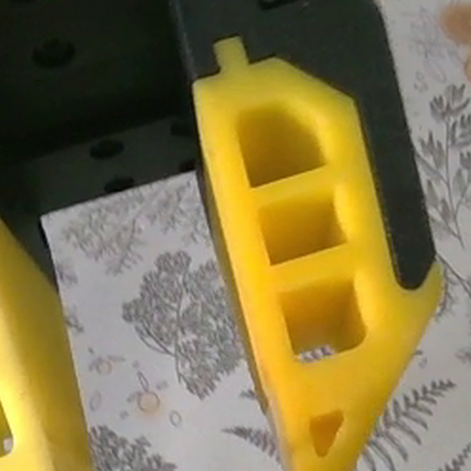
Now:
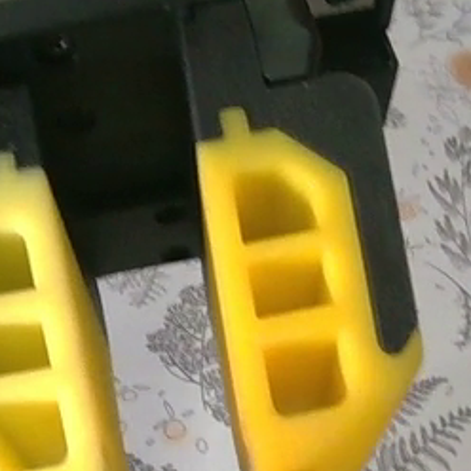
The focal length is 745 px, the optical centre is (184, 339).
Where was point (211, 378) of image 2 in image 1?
[186, 350]
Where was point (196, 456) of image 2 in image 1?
[169, 429]
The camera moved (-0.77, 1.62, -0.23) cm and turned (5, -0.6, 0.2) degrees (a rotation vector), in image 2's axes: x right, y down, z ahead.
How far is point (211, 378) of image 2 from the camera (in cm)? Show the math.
Match in image 1: (186, 350)
Lens distortion: small
Corrected for the turn = (186, 350) rotated by (-5, 0.6, -0.2) degrees = (194, 415)
Disparity in y = 415 - 378 = 37 px
Pixels from centre = 415 - 339 = 76 px
Depth = (focal length * move down - pixels from centre * move ahead) / disparity = (745 * 1.62 - 76 * (-0.23)) / 37 = (1206.9 - (-17.48)) / 37 = 1224.38 / 37 = 33.1 cm
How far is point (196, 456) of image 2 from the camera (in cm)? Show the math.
Match in image 1: (169, 429)
Lens distortion: small
Corrected for the turn = (169, 429) rotated by (-5, 0.6, -0.2) degrees = (177, 496)
Disparity in y = 496 - 456 = 40 px
Pixels from centre = 496 - 339 = 157 px
Depth = (focal length * move down - pixels from centre * move ahead) / disparity = (745 * 1.62 - 157 * (-0.23)) / 40 = (1206.9 - (-36.11)) / 40 = 1243.01 / 40 = 31.1 cm
